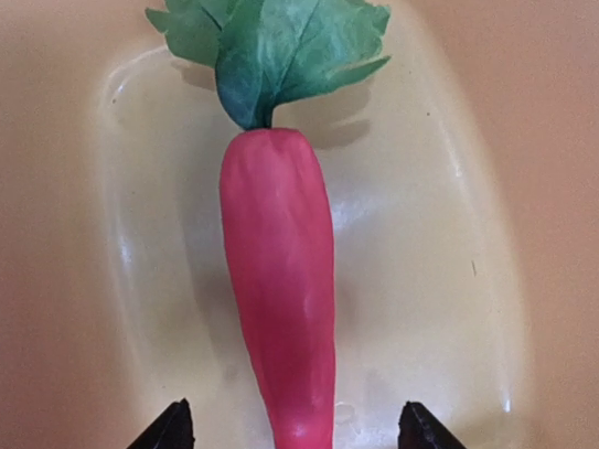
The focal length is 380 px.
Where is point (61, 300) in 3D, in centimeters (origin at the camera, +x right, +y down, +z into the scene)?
(-9.4, 3.0, 12.6)

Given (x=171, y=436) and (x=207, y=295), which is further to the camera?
(x=207, y=295)

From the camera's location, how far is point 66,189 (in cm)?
14.3

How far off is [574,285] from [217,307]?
0.497 feet

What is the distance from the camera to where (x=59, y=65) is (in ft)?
0.434

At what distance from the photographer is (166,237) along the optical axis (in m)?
0.168

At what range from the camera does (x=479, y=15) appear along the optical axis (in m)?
0.127

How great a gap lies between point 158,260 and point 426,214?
0.126 metres

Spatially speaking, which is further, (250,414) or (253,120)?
(250,414)

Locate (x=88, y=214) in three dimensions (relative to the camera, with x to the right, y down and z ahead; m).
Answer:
(-0.098, -0.005, 0.157)

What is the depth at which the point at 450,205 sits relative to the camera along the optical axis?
16.6 centimetres

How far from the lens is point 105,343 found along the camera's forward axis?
14.8 centimetres

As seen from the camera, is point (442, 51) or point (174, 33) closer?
point (174, 33)

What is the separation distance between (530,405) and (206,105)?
220mm

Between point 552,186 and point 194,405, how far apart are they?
0.598 ft

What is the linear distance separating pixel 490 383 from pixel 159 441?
6.13 inches

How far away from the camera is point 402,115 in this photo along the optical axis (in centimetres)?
17.0

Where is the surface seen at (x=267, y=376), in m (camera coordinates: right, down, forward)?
(-0.011, 0.052, 0.122)

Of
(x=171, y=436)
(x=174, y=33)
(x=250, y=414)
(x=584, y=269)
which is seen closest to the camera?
(x=171, y=436)

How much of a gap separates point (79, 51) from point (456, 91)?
0.179 metres

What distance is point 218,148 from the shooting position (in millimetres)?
170

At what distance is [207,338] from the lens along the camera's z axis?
163mm

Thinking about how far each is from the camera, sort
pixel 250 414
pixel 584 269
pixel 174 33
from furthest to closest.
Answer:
pixel 250 414
pixel 174 33
pixel 584 269
